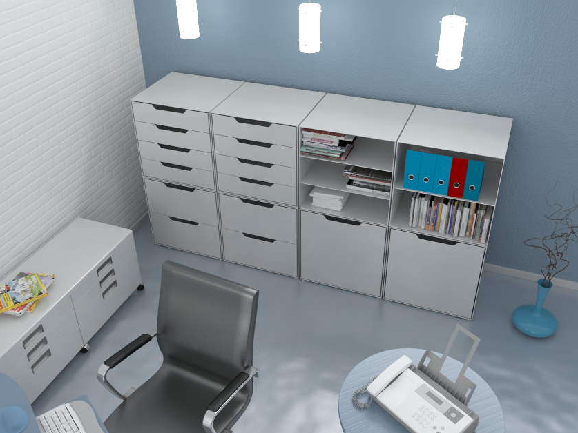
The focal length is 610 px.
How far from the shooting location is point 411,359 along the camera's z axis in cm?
256

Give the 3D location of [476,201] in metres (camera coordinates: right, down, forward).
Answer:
(1.04, -0.08, 3.38)

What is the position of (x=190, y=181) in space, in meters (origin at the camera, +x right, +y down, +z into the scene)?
(-0.65, -0.23, 4.07)

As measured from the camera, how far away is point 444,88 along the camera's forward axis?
12.0 feet

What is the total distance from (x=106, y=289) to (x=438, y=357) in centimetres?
214

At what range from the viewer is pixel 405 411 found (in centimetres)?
227

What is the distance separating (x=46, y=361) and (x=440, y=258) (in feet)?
7.54

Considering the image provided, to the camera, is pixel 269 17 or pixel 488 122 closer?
pixel 488 122

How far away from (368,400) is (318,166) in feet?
6.05

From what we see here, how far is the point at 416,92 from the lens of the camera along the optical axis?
12.3 feet

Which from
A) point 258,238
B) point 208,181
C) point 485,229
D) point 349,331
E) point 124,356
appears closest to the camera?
point 124,356

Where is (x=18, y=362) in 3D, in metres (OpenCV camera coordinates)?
(-1.37, 0.74, 3.10)

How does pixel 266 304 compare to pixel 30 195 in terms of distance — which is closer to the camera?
pixel 30 195

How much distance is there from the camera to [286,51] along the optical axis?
392cm

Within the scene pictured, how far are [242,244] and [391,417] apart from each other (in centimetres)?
209

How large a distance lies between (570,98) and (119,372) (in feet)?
9.80

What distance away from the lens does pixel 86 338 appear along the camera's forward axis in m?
3.62

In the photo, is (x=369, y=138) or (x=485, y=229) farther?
(x=369, y=138)

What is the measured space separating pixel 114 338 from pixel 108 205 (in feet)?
3.43

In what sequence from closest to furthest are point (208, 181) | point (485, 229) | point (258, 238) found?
point (485, 229) < point (208, 181) < point (258, 238)

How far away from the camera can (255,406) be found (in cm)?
330

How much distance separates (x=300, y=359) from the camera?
3.57 meters

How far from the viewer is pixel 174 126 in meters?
3.87
